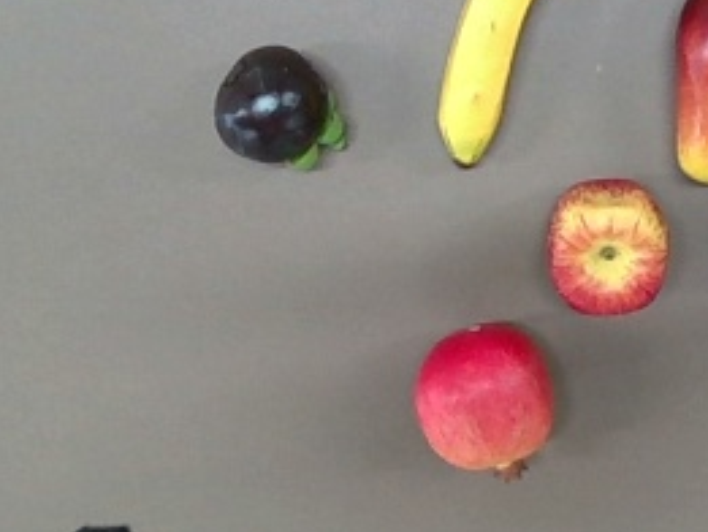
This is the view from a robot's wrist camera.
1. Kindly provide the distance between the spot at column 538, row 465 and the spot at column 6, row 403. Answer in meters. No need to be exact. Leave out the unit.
0.32
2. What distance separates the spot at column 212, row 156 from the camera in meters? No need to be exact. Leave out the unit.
0.62
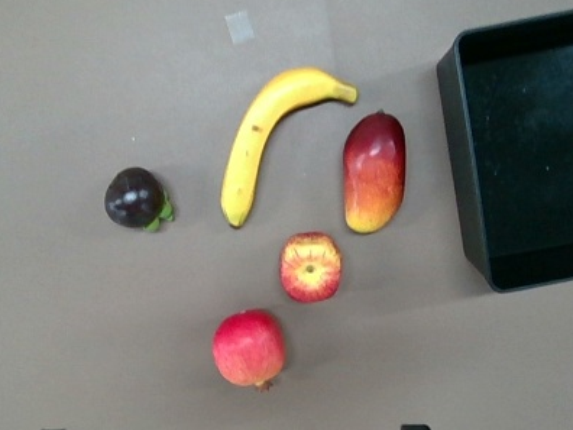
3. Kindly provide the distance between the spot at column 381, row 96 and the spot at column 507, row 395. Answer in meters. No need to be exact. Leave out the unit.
0.37
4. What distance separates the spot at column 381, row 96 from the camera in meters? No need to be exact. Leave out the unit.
0.60
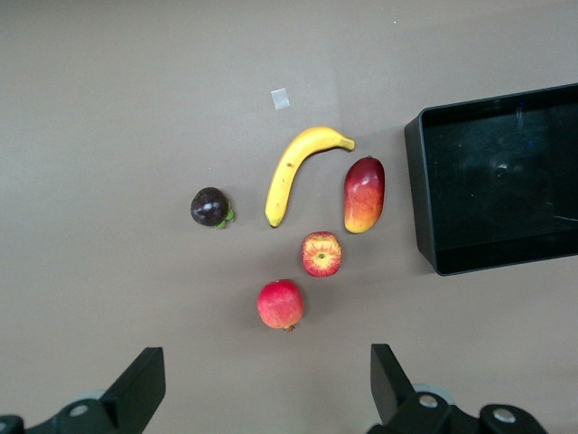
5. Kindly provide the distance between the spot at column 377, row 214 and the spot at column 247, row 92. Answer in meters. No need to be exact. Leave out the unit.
0.29
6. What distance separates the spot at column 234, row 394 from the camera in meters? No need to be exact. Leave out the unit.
0.65
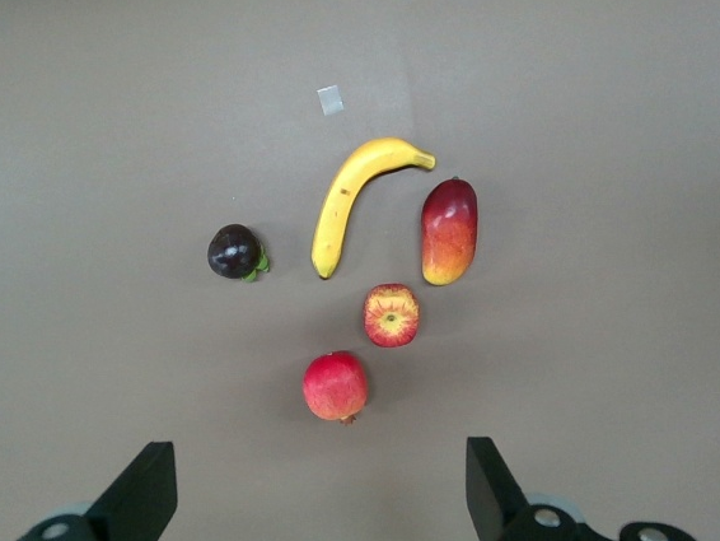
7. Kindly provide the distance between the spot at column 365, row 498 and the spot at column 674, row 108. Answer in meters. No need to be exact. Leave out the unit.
0.61
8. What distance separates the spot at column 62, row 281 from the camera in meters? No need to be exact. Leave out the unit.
0.61
